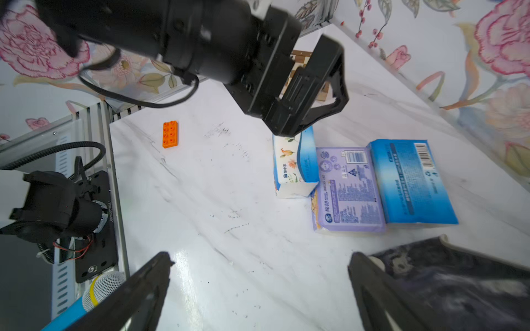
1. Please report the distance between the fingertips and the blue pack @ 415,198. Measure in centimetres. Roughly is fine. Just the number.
30
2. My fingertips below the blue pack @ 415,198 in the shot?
yes
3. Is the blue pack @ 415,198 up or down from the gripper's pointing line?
down
